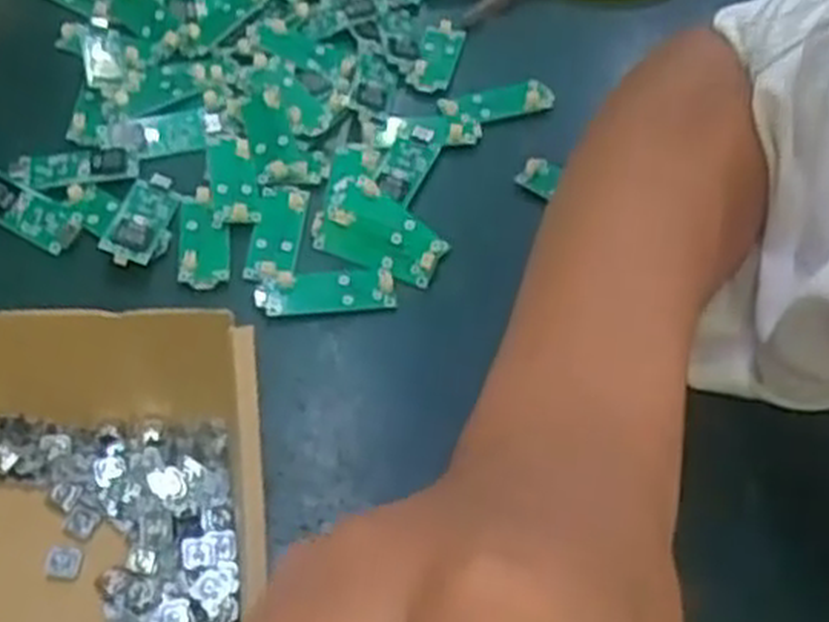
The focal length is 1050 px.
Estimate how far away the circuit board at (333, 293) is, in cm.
39.4
